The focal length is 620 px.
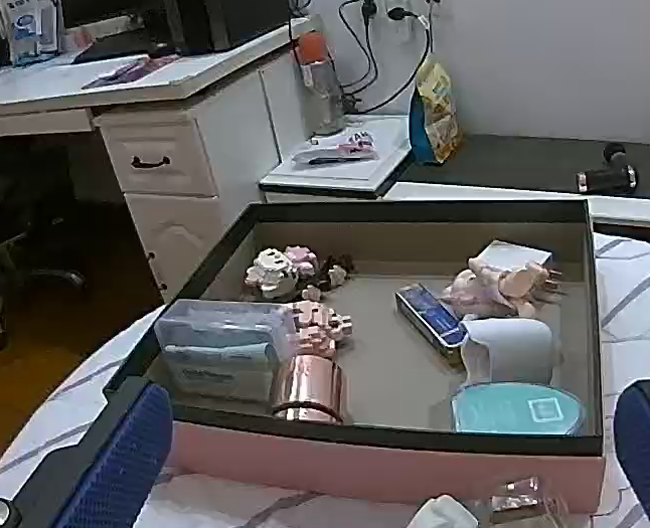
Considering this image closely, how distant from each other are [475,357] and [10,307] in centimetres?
203.1

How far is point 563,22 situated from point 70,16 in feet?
4.729

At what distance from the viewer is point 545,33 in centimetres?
127.9

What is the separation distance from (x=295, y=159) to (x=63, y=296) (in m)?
1.081

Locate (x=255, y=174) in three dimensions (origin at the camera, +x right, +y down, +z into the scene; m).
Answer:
(-0.160, -0.201, 1.398)

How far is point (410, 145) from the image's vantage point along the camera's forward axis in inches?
55.19

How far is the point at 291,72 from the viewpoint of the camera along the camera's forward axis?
146.8 cm

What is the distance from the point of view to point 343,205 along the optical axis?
0.495 meters

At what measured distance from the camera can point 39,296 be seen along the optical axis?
2020 mm

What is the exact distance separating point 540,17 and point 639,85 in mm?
276

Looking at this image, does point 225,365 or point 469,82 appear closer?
point 225,365

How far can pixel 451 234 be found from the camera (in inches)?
18.62

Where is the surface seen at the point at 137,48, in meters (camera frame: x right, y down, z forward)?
(-0.516, -0.569, 1.553)

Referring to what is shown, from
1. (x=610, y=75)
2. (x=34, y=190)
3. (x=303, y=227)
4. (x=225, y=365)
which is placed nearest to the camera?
(x=225, y=365)

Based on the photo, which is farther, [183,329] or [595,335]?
[183,329]

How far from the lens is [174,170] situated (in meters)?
1.300

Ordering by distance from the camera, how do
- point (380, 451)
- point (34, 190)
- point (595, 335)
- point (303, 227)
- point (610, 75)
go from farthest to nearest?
point (34, 190)
point (610, 75)
point (303, 227)
point (595, 335)
point (380, 451)

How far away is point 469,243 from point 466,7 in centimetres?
106.4

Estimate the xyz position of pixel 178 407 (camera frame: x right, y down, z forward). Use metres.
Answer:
(-0.082, 0.080, 0.332)

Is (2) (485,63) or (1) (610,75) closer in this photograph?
(1) (610,75)

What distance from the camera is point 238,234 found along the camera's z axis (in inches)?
19.99

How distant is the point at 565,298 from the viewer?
42.1 cm

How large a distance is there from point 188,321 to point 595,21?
120.6 centimetres
